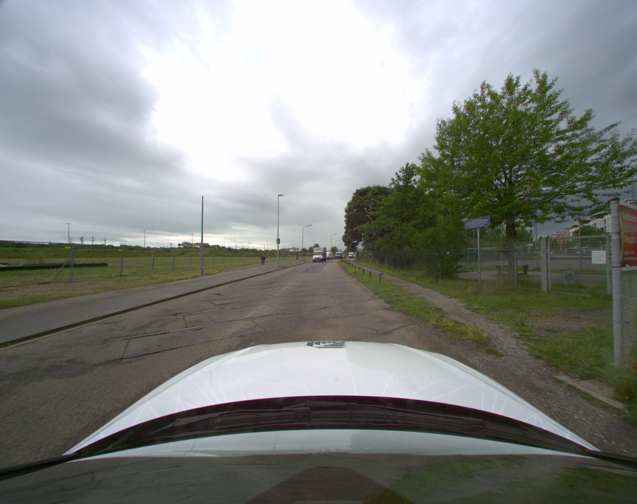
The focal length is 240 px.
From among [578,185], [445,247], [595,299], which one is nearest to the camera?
[595,299]

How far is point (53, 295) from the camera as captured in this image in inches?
328

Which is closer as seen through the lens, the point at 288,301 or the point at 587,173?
the point at 288,301

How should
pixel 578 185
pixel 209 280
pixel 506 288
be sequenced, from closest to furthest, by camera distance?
pixel 506 288 → pixel 578 185 → pixel 209 280

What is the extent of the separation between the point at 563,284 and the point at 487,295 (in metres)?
5.65

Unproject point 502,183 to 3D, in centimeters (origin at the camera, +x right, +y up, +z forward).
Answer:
(783, 287, 1037)

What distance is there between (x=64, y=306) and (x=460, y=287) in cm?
1362

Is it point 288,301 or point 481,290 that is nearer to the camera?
point 288,301

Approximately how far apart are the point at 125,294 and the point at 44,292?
12.1 feet

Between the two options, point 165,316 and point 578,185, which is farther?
point 578,185

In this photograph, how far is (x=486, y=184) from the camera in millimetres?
10359

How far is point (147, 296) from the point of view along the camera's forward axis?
8.54 metres

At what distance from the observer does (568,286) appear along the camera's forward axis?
10093 mm

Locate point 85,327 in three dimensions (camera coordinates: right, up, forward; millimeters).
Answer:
(-5077, -1614, 5104)

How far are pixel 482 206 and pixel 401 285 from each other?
4.64 metres

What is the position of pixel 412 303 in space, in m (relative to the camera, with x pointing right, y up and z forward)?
(2.62, -1.53, 7.00)

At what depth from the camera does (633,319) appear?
114 inches

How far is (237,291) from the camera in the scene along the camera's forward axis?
1020cm

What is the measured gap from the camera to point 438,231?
624 inches

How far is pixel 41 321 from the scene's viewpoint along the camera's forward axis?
5.28 metres

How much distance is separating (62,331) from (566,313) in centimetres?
1130

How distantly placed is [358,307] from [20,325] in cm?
759

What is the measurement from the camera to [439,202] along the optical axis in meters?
14.6
